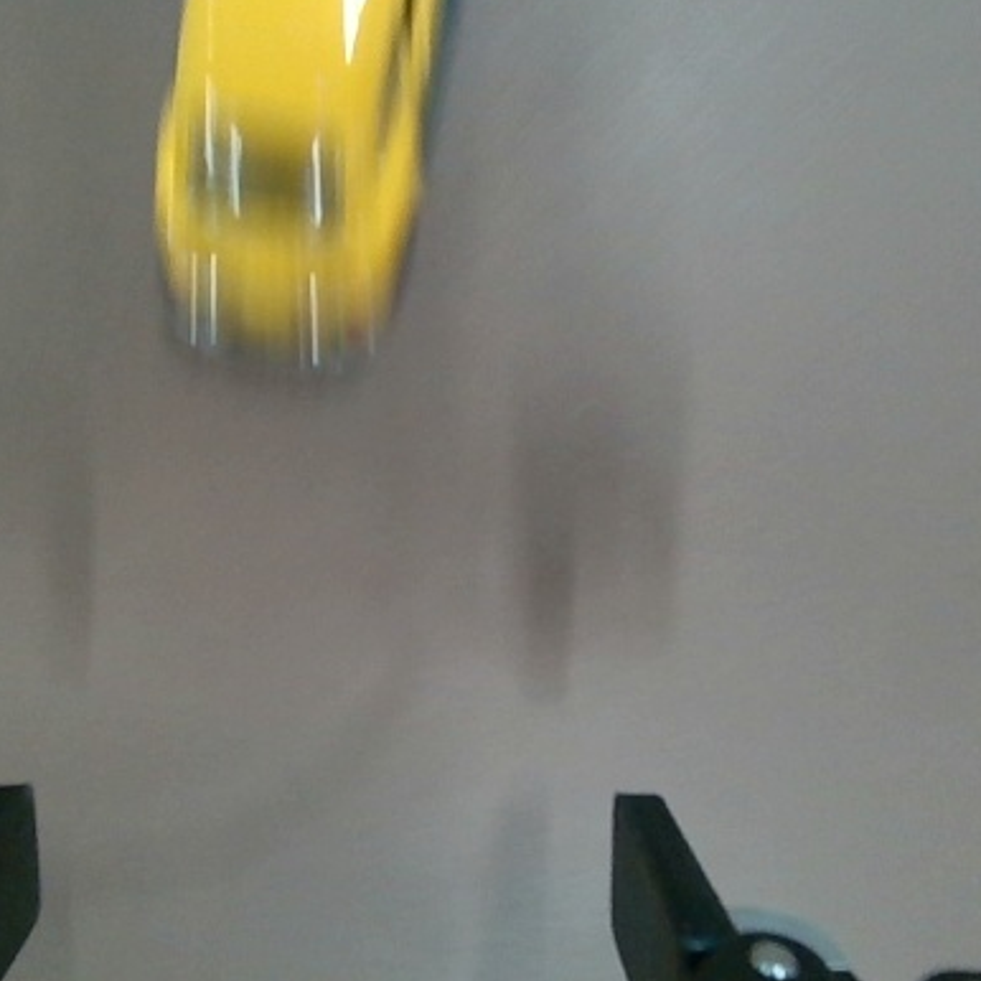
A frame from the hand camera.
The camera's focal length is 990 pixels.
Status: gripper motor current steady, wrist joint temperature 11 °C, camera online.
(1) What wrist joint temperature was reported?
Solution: The reported wrist joint temperature was 11 °C.
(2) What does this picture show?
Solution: A blurry toy car, yellow in colour, sits on a plain grey surface, with the dark tips of a gripper at the bottom edge.
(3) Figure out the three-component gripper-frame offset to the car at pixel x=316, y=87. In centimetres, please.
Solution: left: 0.1, up: 11.6 and back: 0.6
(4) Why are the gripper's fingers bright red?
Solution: They aren't red; they're black.
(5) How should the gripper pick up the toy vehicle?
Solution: Line the jaws up with its two long sides and close them gently around the body.
